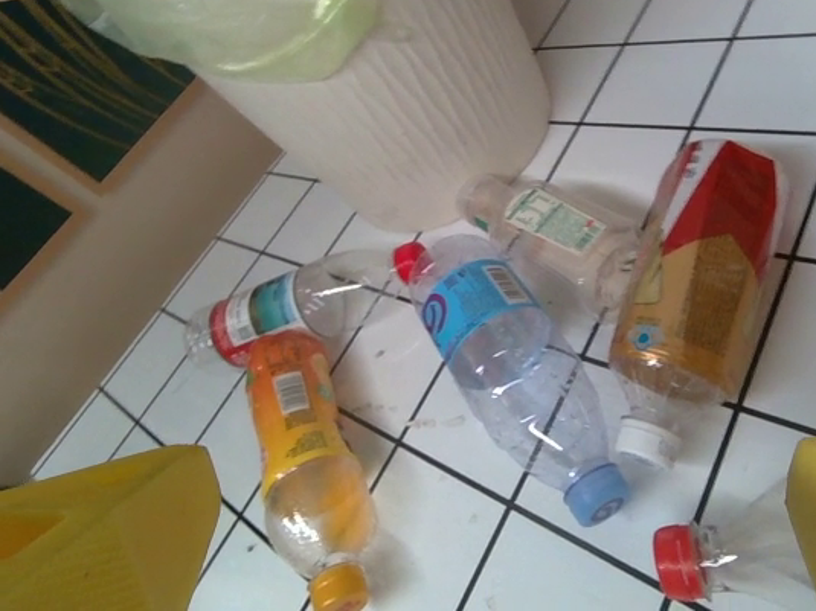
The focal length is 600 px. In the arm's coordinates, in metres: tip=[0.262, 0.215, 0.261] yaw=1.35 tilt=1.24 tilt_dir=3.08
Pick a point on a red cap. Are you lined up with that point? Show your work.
Red cap: pixel (681, 563)
Spot straight below the gripper: below the image
Offset right in the image ≈ -0.014 m
Offset up in the image ≈ 0.036 m
Image right, in the arm's axes = (cos(yaw), sin(yaw)) = (cos(1.35), sin(1.35)) = (0.219, 0.976)
Image up, in the arm's axes = (-sin(yaw), cos(yaw)) = (-0.976, 0.219)
Move = offset right · image right + offset up · image up = -0.014 · (0.219, 0.976) + 0.036 · (-0.976, 0.219) = (-0.038, -0.006) m
Goal = tip + move = (0.262, 0.215) + (-0.038, -0.006) = (0.224, 0.209) m
Distance to move = √((-0.038)² + (-0.006)²) = 0.038 m
Lined up (within 0.02 m)? 0.038 ≥ 0.02, so no
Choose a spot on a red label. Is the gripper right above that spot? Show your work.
Red label: pixel (693, 291)
Spot straight below the gripper: below the image
Offset right in the image ≈ 0.024 m
Offset up in the image ≈ 0.153 m
Image right, in the arm's axes = (cos(yaw), sin(yaw)) = (cos(1.35), sin(1.35)) = (0.219, 0.976)
Image up, in the arm's axes = (-sin(yaw), cos(yaw)) = (-0.976, 0.219)
Move = offset right · image right + offset up · image up = 0.024 · (0.219, 0.976) + 0.153 · (-0.976, 0.219) = (-0.144, 0.057) m
Goal = tip + move = (0.262, 0.215) + (-0.144, 0.057) = (0.118, 0.272) m
Distance to move = √((-0.144)² + 0.057²) = 0.155 m
Lined up (within 0.02 m)? 0.155 ≥ 0.02, so no
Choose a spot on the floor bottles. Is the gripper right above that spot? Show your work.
Floor bottles: pixel (552, 419)
Spot straight below the gripper: below the image
Offset right in the image ≈ -0.063 m
Offset up in the image ≈ 0.111 m
Image right, in the arm's axes = (cos(yaw), sin(yaw)) = (cos(1.35), sin(1.35)) = (0.219, 0.976)
Image up, in the arm's axes = (-sin(yaw), cos(yaw)) = (-0.976, 0.219)
Move = offset right · image right + offset up · image up = -0.063 · (0.219, 0.976) + 0.111 · (-0.976, 0.219) = (-0.122, -0.037) m
Goal = tip + move = (0.262, 0.215) + (-0.122, -0.037) = (0.140, 0.178) m
Distance to move = √((-0.122)² + (-0.037)²) = 0.127 m
Lined up (within 0.02 m)? 0.127 ≥ 0.02, so no
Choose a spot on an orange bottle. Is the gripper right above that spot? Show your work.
Orange bottle: pixel (298, 460)
Spot straight below the gripper: below the image
Offset right in the image ≈ -0.227 m
Offset up in the image ≈ 0.118 m
Image right, in the arm's axes = (cos(yaw), sin(yaw)) = (cos(1.35), sin(1.35)) = (0.219, 0.976)
Image up, in the arm's axes = (-sin(yaw), cos(yaw)) = (-0.976, 0.219)
Move = offset right · image right + offset up · image up = -0.227 · (0.219, 0.976) + 0.118 · (-0.976, 0.219) = (-0.165, -0.196) m
Goal = tip + move = (0.262, 0.215) + (-0.165, -0.196) = (0.097, 0.019) m
Distance to move = √((-0.165)² + (-0.196)²) = 0.256 m
Lined up (within 0.02 m)? 0.256 ≥ 0.02, so no
